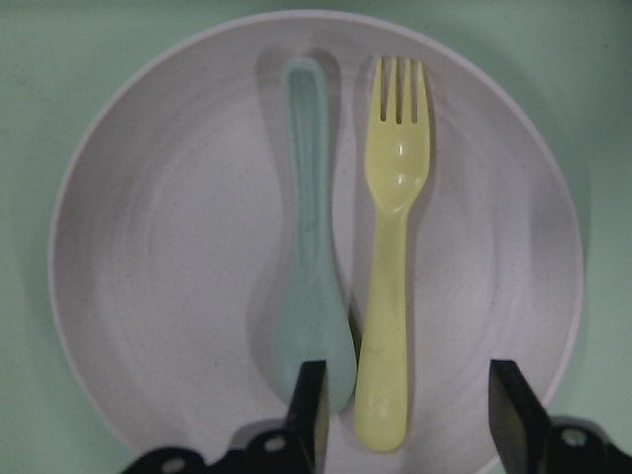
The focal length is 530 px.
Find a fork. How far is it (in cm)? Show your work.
Location: (397, 142)
Edges: (377, 450), (403, 60)
Apparent size = √((403 − 377)² + (450 − 60)²) = 391 px
Real size ≈ 15.9 cm
Depth = focal length × real size ÷ apparent size = 530 × 15.9 ÷ 391 = 21.6 cm
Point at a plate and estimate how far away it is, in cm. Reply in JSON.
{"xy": [172, 233], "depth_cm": 21.7}
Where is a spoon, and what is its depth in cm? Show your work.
Location: (311, 324)
Edges: (313, 59), (313, 360)
Apparent size = 360 − 59 = 301 px
Real size ≈ 12.1 cm
Depth = focal length × real size ÷ apparent size = 530 × 12.1 ÷ 301 = 21.3 cm
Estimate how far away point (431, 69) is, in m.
0.20
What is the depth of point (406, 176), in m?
0.20
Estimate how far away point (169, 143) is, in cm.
20.8
